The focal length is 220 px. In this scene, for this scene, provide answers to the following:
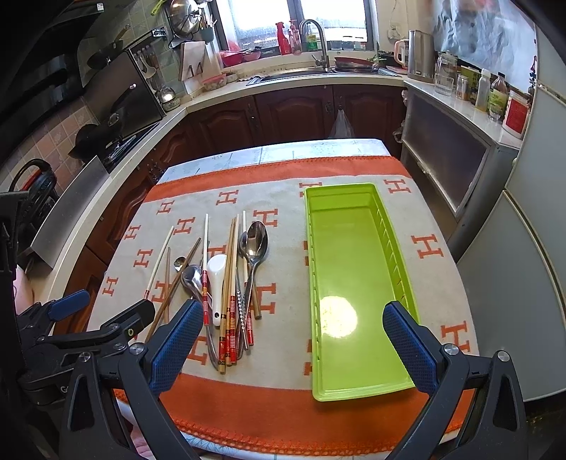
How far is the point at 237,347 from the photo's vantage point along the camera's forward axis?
243 millimetres

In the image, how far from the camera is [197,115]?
0.873 metres

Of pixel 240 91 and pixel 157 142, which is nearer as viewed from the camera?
pixel 157 142

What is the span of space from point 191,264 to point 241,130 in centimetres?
86.9

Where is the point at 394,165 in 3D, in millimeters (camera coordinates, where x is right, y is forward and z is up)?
(232, 431, 177)

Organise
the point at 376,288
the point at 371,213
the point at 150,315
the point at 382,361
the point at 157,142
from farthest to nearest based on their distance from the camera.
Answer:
1. the point at 157,142
2. the point at 371,213
3. the point at 376,288
4. the point at 382,361
5. the point at 150,315

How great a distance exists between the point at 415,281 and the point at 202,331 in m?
0.304

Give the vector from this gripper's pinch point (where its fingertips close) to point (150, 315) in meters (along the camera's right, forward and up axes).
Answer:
(-0.109, 0.003, -0.018)

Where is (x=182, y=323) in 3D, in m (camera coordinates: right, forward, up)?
(-0.051, 0.086, -0.037)

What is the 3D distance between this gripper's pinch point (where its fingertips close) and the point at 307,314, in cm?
14.6

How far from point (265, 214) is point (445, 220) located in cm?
71.6

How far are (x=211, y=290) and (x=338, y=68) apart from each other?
1.255m

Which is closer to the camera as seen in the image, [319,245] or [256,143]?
[319,245]

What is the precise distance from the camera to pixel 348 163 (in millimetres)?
452

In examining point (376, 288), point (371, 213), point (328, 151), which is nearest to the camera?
point (376, 288)

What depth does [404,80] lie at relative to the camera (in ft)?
2.297

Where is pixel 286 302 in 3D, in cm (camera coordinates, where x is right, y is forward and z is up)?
(-0.8, 27.8, -7.8)

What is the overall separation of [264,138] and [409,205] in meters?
0.875

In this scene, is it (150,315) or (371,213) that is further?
(371,213)

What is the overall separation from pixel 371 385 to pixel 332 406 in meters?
0.050

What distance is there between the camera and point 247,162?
52.2cm

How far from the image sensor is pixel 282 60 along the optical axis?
1055 mm

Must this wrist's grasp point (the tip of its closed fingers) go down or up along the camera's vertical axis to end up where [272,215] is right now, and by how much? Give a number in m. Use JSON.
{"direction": "up", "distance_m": 0.086}

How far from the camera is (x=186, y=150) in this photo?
886 millimetres

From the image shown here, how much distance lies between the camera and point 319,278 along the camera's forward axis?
0.290 metres

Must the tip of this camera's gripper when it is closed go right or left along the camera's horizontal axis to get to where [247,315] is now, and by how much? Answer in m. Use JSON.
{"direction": "left", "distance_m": 0.060}

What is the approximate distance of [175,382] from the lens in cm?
21.8
